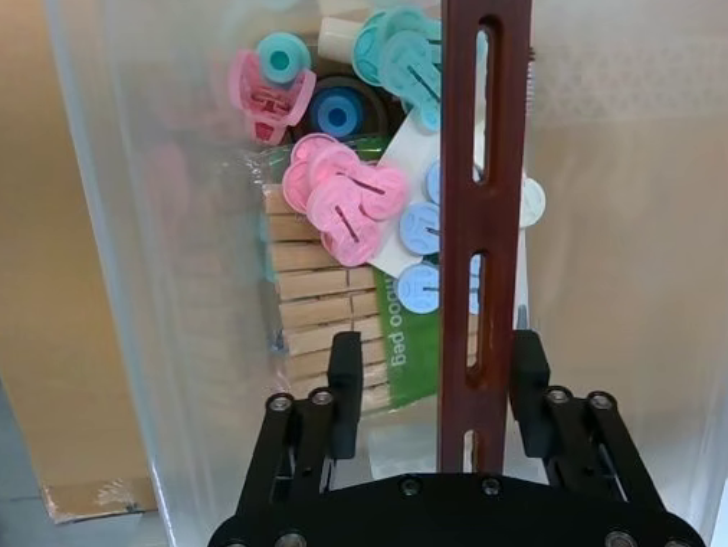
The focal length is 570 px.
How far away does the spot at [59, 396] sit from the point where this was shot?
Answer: around 33.7 centimeters
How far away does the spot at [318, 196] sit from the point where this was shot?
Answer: around 23.7 centimeters
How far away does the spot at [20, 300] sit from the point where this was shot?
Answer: around 31.7 centimeters
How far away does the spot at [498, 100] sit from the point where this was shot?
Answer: around 14.0 centimeters
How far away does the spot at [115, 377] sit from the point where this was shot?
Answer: around 33.6 centimeters
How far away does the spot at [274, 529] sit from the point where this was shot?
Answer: around 11.3 centimeters
